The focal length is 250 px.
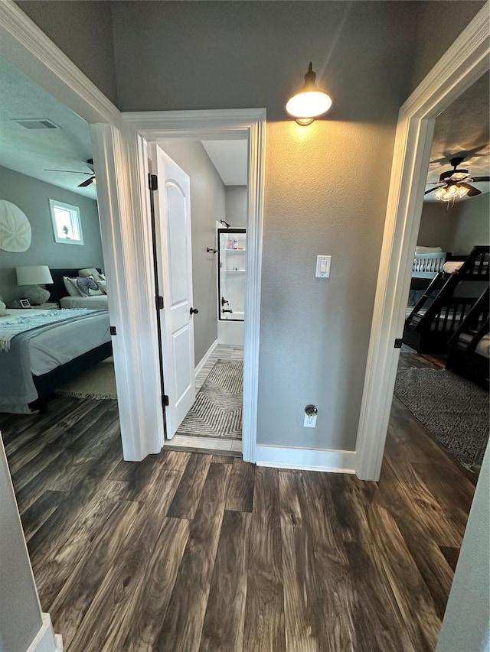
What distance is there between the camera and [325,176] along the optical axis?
130cm

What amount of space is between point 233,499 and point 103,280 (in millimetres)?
5303

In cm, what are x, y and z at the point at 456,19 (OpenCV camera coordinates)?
(77, -112, 90)

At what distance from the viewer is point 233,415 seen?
2268mm

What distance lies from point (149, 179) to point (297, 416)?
5.80 ft

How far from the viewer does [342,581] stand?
1.08m

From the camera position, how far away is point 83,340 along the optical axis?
2650 millimetres

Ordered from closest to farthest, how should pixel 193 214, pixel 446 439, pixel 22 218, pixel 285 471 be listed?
pixel 285 471 → pixel 446 439 → pixel 193 214 → pixel 22 218

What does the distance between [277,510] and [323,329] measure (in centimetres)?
107

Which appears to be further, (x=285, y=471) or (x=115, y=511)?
(x=285, y=471)

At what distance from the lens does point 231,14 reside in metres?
1.18

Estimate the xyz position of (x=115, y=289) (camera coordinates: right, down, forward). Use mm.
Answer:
(-764, -218, 1458)

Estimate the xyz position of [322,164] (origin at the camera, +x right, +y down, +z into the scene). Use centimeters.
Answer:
(41, -85, 129)

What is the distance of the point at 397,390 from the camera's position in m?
2.78

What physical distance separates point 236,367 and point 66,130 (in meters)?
3.27

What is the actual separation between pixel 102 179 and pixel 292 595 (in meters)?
2.18

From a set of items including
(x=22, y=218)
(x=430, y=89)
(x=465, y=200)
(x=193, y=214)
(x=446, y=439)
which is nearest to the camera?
(x=430, y=89)

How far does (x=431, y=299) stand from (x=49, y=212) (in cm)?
693

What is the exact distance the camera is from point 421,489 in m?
1.55

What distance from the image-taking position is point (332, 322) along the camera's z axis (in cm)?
148

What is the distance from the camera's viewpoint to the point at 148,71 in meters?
1.28

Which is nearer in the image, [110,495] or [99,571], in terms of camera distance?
[99,571]
